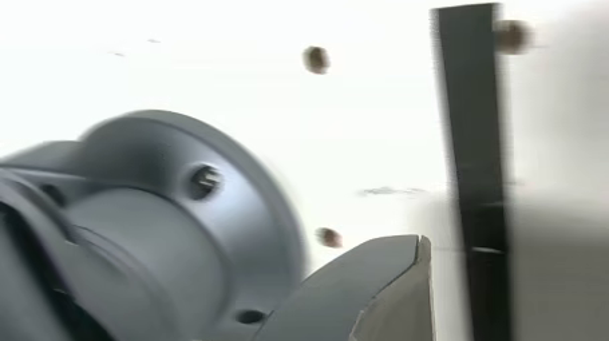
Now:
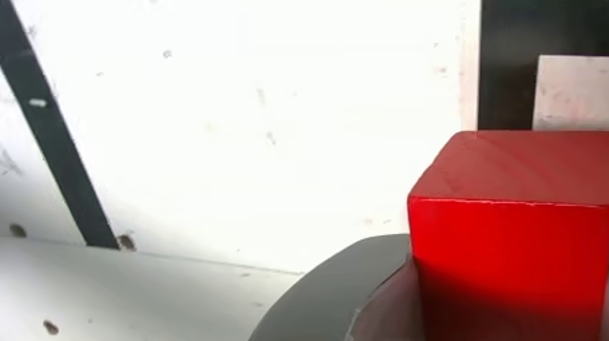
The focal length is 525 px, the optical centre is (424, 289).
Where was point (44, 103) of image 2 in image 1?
[498, 252]
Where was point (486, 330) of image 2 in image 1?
moved
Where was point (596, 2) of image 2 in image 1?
out of view
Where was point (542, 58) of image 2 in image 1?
out of view
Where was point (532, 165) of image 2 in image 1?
out of view
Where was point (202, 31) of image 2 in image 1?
out of view
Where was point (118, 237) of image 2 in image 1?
out of view
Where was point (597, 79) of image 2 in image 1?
out of view
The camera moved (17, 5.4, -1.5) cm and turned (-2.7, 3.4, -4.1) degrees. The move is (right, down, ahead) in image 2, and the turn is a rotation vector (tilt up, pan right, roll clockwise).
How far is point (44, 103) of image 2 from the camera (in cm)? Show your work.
Match in image 1: (498, 252)
Lens distortion: small
Without the rotation = (498, 252) rotated by (2.7, -3.4, 4.1) degrees = (470, 232)
Parallax in x = 470 - 44 = 426 px
Pixels from centre = 470 - 424 = 46 px
Depth = (focal length * move right - pixels from centre * move ahead) / parallax = (525 * 17 - 46 * (-1.5)) / 426 = (8925 - (-69)) / 426 = 8994 / 426 = 21.1 cm
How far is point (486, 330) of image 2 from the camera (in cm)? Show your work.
Match in image 1: it moved, so can't triangulate
Depth ≈ 11.7 cm
